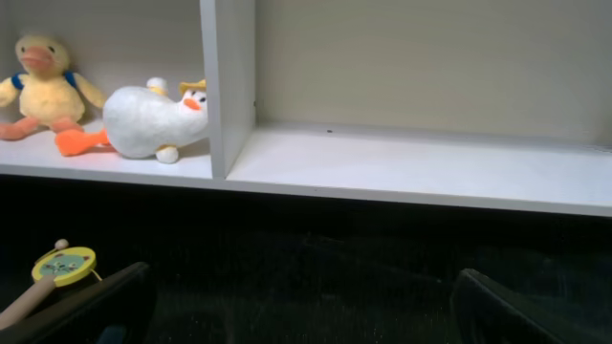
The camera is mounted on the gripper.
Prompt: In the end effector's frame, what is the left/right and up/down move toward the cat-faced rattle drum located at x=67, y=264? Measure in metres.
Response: left 0.232 m; down 0.144 m

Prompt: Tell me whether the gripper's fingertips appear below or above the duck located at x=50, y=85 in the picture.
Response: below

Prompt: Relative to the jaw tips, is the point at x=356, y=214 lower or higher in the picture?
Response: higher

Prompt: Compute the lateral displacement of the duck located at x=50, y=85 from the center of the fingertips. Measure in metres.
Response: left 0.316 m

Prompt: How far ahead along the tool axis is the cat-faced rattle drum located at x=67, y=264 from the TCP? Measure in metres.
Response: 0.145 m

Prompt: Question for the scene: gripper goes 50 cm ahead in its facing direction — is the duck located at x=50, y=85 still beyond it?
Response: no

